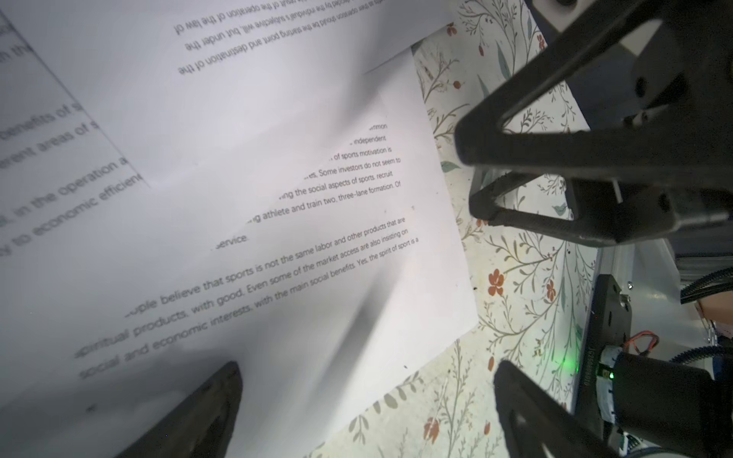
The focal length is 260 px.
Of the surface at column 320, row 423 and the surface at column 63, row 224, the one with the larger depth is the surface at column 320, row 423.
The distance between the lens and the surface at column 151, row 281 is 0.088 m.
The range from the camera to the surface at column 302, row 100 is 0.124 m.
